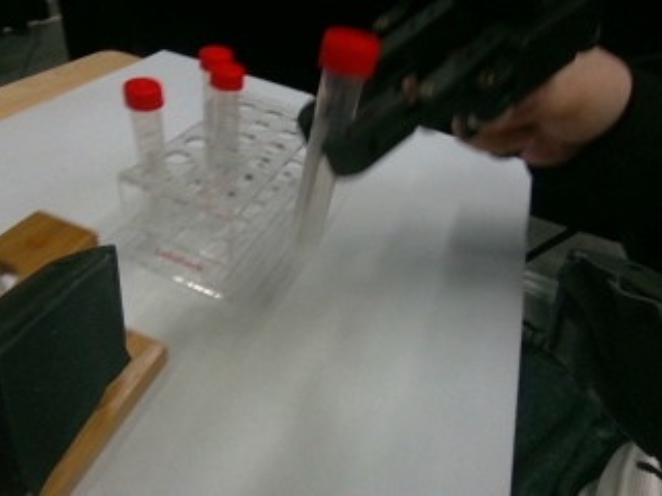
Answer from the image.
the spot at pixel (201, 251) camera depth = 29.0 cm
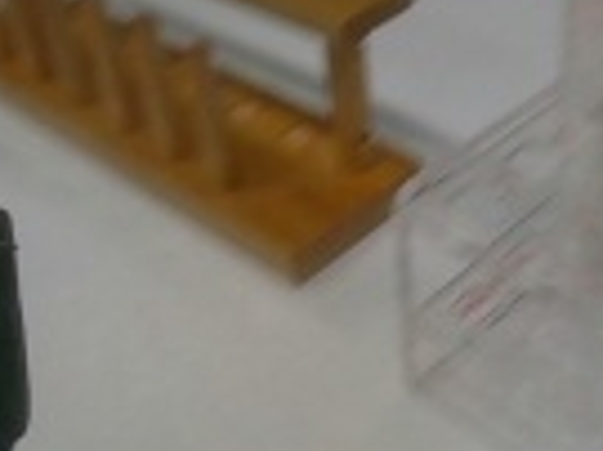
the spot at pixel (176, 265) camera depth = 34.5 cm
